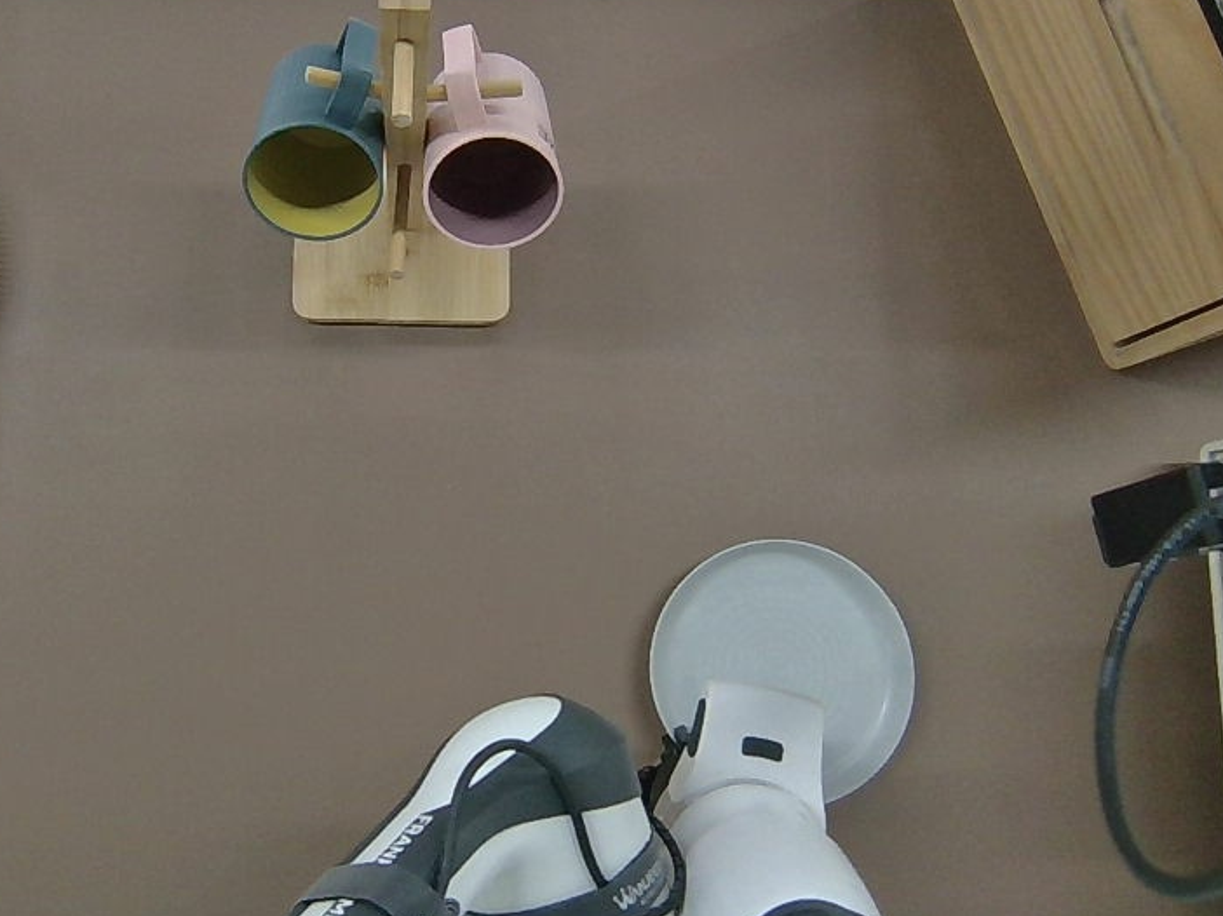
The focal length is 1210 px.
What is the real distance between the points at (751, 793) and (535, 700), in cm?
12.9
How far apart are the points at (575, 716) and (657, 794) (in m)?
0.184
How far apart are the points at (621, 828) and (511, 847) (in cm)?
5.7
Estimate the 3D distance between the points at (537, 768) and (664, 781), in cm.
20.4
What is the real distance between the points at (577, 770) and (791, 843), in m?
0.103
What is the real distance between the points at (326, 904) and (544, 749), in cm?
11.6
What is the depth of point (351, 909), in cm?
47.4
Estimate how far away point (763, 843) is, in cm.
54.3
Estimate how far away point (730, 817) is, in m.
0.582
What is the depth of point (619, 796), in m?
0.547
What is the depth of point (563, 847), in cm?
52.9
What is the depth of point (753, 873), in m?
0.523
